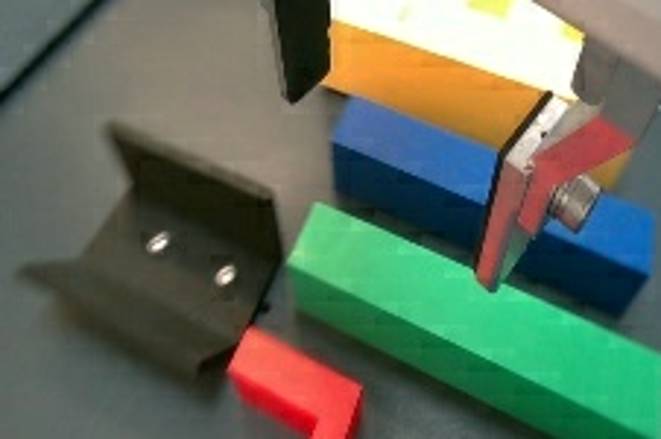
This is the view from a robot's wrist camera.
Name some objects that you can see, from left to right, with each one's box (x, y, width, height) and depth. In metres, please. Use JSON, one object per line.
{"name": "black metal bracket", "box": [23, 123, 258, 255], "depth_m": 0.291}
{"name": "blue rectangular block", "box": [333, 100, 322, 213], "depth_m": 0.283}

